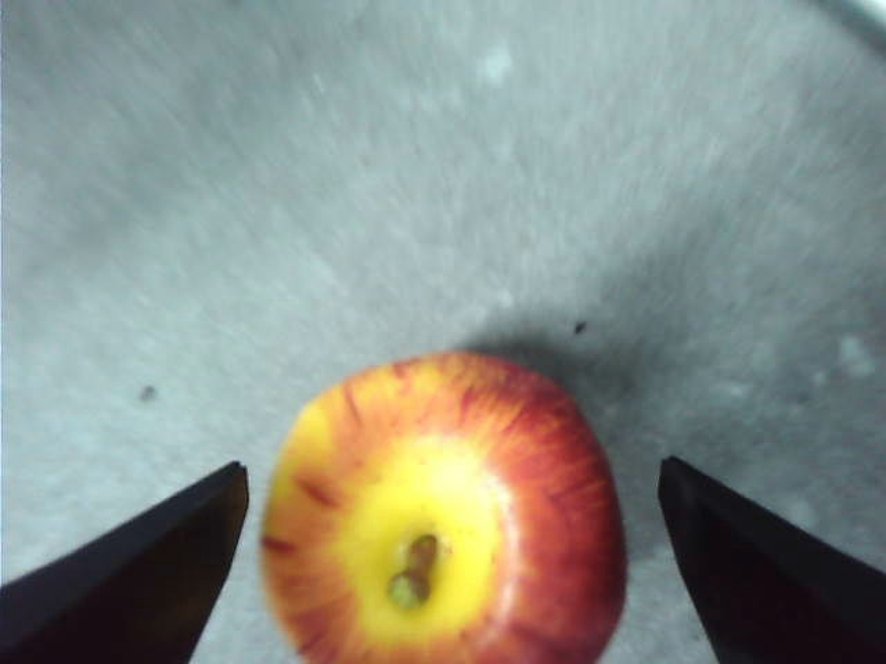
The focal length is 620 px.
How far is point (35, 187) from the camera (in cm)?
18.7
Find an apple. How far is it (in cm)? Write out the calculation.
Location: (445, 519)
Endpoints: (266, 507), (618, 507)
Apparent span = 618 - 266 = 352 px
True span: about 6.1 cm
Depth = focal length * true span / apparent span = 620 * 6.1 / 352 = 10.7 cm
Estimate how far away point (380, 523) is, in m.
0.104
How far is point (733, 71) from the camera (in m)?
0.169
